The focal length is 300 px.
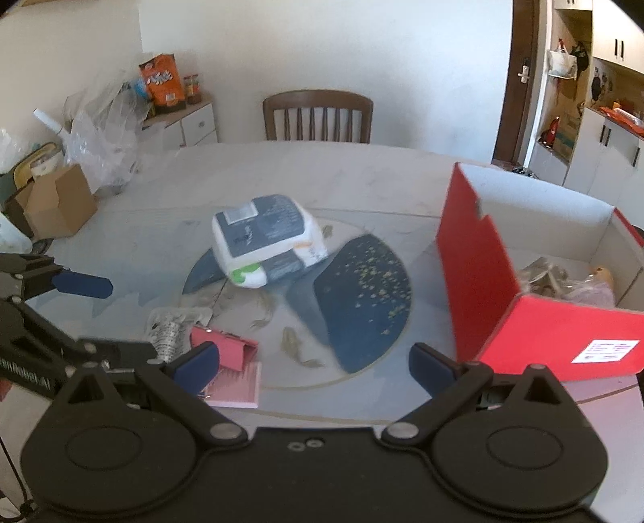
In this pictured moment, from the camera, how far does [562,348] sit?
170mm

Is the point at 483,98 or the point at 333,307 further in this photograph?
the point at 483,98

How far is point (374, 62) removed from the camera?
0.967 metres

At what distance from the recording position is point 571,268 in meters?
0.317

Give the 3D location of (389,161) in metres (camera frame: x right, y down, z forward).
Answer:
(0.144, -0.224, 0.552)

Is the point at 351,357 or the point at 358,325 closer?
the point at 351,357

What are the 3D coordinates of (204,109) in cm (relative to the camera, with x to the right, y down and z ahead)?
(-47.5, -70.7, 107.4)

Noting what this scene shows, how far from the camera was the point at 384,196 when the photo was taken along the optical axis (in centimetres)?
44.9

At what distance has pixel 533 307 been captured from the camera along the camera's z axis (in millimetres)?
149

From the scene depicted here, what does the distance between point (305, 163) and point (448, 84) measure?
3.030 ft

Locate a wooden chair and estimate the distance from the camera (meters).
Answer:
[318, 100], 1.082 meters

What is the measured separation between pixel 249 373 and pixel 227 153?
53.2cm

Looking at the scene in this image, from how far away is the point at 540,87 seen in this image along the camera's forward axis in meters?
1.790

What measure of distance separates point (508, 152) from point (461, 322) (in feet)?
10.589

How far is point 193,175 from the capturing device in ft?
1.742

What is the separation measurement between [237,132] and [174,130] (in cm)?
41.0

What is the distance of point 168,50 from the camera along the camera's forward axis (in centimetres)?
95.0

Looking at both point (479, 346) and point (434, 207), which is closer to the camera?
point (479, 346)

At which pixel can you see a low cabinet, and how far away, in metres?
[189, 125], 0.988 metres
